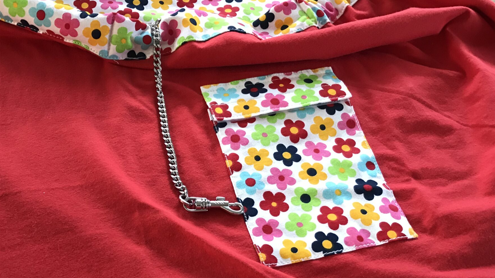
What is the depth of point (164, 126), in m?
0.536
